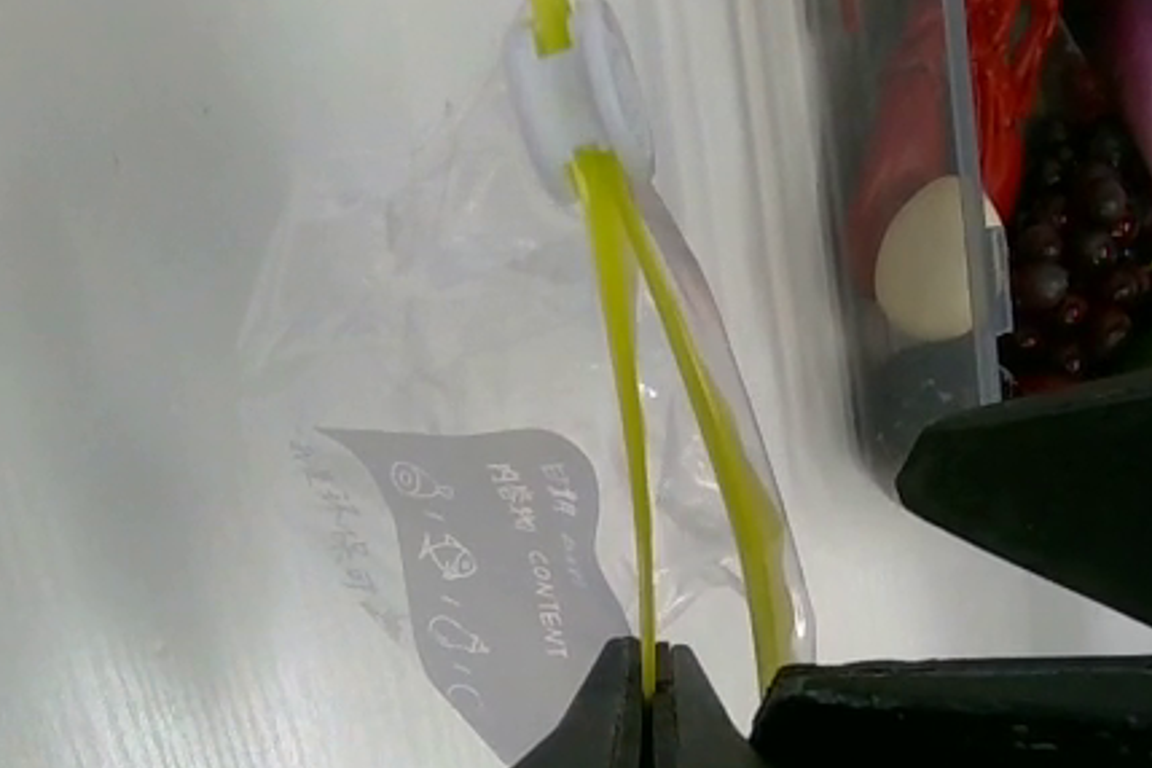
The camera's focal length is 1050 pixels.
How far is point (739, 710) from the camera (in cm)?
39.2
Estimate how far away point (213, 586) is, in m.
0.276
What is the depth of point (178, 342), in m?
0.269
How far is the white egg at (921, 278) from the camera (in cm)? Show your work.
Real size ≈ 5.1 cm
Opposite edges: (914, 198), (928, 339)
Size in the image = sqrt((928 - 914)^2 + (339 - 198)^2) = 142 px
Depth = focal length * real size / size in the image = 1050 * 5.1 / 142 = 37.7 cm
